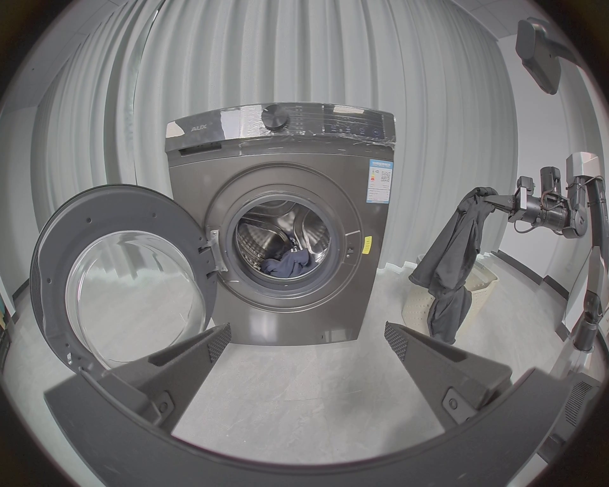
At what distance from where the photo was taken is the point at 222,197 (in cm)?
38.7

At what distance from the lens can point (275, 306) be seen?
0.534 meters

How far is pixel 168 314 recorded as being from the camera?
0.303 m

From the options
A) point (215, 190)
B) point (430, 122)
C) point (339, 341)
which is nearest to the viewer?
point (215, 190)

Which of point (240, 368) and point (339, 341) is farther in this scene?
point (339, 341)

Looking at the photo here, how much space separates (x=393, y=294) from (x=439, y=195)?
85.9cm

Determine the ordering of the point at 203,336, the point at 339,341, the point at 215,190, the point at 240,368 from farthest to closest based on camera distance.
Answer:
the point at 339,341 > the point at 240,368 > the point at 215,190 > the point at 203,336

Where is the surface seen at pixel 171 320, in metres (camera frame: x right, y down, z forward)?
(-0.327, 0.191, 0.310)

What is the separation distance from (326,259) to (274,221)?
32.5cm

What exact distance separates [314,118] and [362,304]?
1.927ft

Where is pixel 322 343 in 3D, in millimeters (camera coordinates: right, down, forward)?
(78, 432, 634)

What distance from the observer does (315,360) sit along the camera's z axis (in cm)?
58.1

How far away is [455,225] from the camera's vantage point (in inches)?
11.91

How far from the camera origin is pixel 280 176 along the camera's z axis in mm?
376

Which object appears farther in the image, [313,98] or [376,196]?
[313,98]

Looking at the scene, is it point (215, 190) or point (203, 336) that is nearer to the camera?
point (203, 336)

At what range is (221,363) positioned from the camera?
53.4 cm

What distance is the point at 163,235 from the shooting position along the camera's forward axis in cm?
28.0

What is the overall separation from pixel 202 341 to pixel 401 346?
0.111 meters

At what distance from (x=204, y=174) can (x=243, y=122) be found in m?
0.157

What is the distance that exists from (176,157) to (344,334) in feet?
2.721

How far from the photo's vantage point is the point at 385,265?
120.9 cm

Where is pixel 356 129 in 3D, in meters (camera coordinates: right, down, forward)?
(0.119, -0.261, 0.324)
